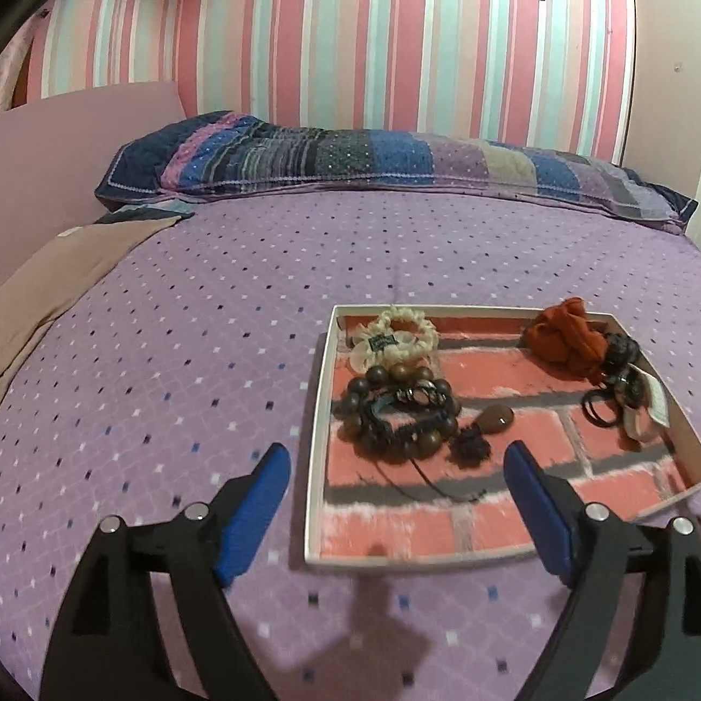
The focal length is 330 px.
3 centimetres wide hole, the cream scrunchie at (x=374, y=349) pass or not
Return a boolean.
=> False
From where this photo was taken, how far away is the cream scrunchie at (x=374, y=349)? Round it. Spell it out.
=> Thirty centimetres.
